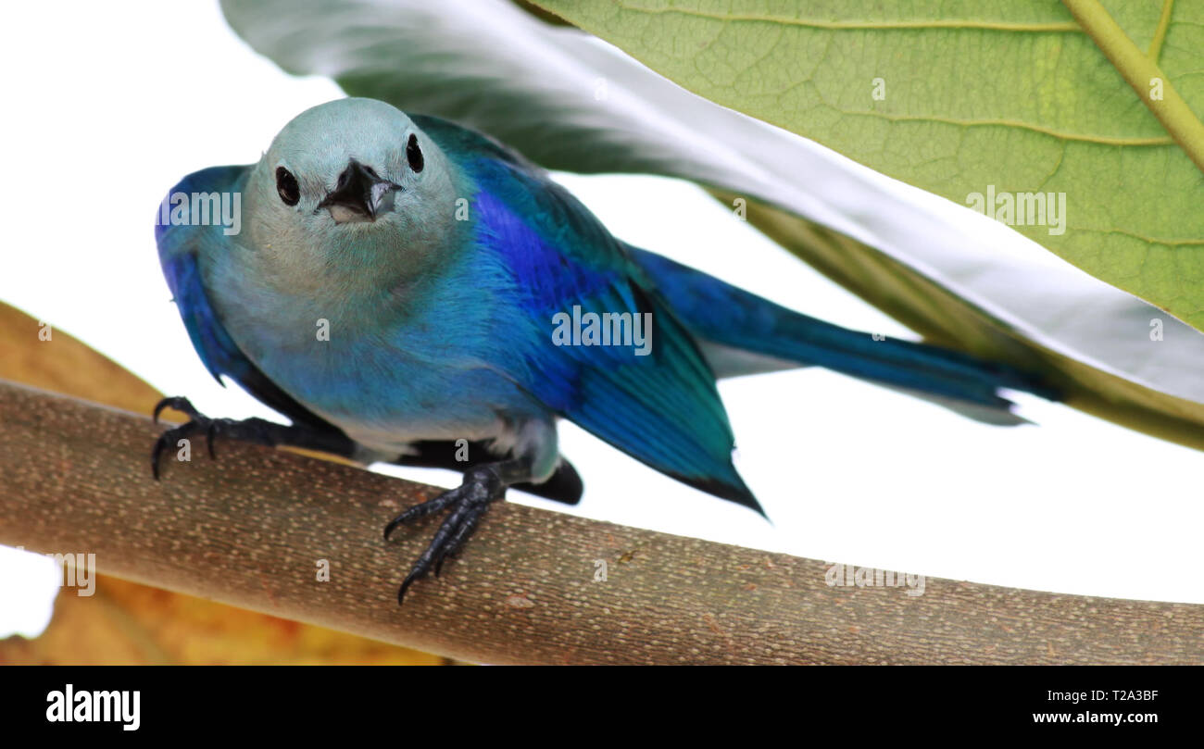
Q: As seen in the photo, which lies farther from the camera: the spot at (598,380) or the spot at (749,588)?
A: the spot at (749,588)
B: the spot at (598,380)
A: B
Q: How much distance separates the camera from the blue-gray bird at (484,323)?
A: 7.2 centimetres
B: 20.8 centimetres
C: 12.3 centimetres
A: B
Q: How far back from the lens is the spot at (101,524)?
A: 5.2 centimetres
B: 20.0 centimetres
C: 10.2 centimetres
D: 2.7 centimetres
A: B
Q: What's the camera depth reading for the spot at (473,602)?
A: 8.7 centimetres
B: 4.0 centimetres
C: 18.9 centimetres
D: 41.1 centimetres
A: C
